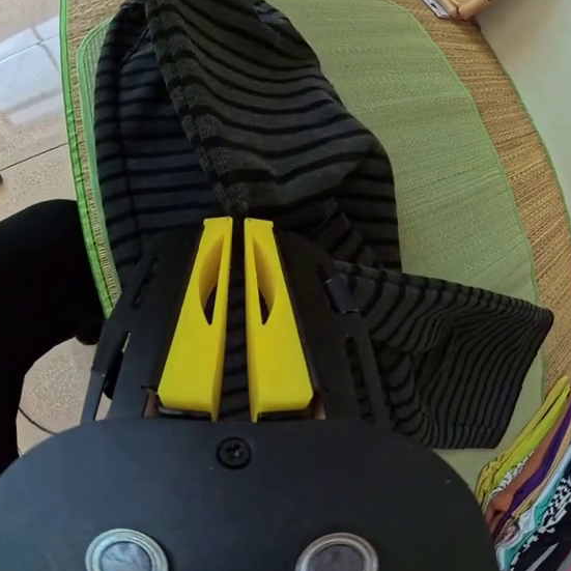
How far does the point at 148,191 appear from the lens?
30.4cm

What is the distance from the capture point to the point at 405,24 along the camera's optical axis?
17.38 inches

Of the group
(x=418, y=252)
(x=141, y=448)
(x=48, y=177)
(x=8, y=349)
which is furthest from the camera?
(x=48, y=177)

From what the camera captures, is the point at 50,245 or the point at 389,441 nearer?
the point at 389,441

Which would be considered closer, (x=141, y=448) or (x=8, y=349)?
(x=141, y=448)

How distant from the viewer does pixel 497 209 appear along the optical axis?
0.476 m

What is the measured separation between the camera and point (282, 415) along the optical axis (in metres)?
0.067

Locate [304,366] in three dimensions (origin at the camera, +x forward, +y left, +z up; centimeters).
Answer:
(7.3, -0.5, -2.0)

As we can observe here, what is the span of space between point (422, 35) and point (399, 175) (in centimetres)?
37.8

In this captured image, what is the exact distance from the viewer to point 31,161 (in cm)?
69.8

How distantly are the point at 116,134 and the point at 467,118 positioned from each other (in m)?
0.624

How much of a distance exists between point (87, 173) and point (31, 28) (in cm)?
134.6

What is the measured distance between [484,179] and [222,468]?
0.615 meters

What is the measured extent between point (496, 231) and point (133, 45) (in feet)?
2.266

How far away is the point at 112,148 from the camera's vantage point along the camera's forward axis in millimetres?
280

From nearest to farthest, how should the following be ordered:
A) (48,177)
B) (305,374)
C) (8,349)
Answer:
(305,374), (8,349), (48,177)

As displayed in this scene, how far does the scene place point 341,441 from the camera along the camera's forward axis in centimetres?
5.5

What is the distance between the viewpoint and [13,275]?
249 mm

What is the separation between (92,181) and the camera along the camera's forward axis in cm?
28.8

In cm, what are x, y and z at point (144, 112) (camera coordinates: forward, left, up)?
(29.1, 17.3, 21.2)

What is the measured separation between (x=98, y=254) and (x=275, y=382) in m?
0.316

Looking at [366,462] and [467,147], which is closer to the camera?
[366,462]

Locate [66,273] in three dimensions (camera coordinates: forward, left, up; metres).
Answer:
(0.297, 0.268, 0.005)
